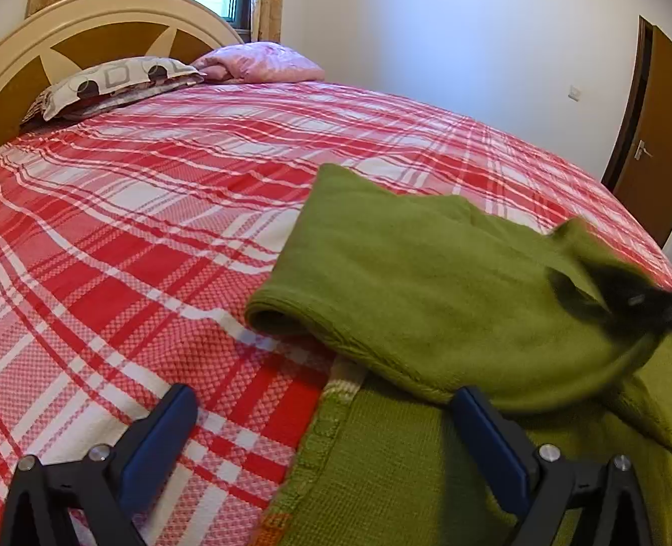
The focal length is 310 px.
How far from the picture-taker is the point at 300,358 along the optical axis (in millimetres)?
120

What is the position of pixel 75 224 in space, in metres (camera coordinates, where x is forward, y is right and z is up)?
(0.175, -0.203, 0.044)

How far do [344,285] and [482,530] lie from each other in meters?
0.109

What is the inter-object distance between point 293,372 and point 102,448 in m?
0.076

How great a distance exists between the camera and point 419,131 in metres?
0.545

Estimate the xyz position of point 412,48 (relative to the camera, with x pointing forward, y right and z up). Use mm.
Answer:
(1666, 541, 1568)

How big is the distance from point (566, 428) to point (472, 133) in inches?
31.30

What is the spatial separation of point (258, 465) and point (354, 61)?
2.397m

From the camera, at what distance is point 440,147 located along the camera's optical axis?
444mm

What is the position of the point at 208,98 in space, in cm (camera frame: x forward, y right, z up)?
(64.8, -31.9, 45.7)

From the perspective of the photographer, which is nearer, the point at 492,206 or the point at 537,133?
the point at 492,206

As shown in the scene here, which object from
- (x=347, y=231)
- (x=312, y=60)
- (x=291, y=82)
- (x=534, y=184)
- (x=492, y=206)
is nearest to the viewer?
(x=347, y=231)

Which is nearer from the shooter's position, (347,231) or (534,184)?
(347,231)

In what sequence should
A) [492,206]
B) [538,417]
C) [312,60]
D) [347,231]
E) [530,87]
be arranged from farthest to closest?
[312,60] → [530,87] → [492,206] → [347,231] → [538,417]

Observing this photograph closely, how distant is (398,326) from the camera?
11.7 cm

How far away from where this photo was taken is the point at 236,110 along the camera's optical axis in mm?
516

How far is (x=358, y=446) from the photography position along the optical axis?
0.089m

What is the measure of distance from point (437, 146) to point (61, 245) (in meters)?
0.491

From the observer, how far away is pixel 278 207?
0.735 ft

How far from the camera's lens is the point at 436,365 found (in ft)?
0.361

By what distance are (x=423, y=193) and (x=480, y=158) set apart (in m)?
0.243

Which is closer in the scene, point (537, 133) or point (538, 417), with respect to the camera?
point (538, 417)

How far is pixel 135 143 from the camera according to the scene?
0.341 m
